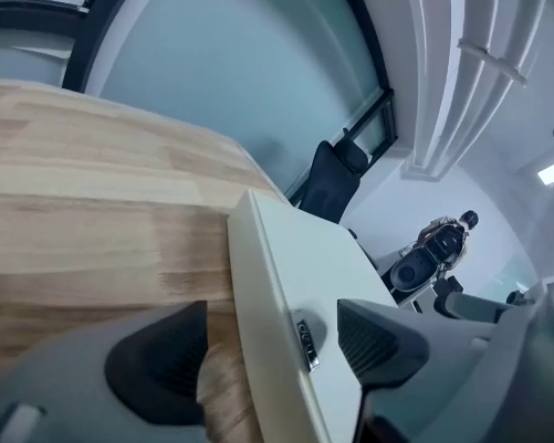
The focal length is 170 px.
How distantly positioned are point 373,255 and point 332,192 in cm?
244.9

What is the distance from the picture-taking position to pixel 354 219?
10.099 ft

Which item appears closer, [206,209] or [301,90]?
[206,209]

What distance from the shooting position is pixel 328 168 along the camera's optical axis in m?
0.893

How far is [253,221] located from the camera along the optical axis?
0.425ft

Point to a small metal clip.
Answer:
(305, 343)

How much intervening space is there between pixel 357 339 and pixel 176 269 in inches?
5.65

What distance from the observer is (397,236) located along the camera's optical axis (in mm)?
2567

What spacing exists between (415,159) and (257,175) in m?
3.151

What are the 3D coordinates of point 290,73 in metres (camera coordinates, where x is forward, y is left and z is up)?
(0.737, -0.071, 0.814)

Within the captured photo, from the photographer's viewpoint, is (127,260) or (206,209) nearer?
(127,260)

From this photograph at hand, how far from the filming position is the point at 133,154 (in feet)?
0.605

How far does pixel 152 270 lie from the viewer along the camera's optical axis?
115 mm

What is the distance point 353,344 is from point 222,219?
19.9 cm

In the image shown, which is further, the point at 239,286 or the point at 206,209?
the point at 206,209

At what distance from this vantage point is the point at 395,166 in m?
1.841

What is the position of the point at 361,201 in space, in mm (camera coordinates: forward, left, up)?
(2116, -1140, 272)

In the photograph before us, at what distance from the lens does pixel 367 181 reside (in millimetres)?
2057
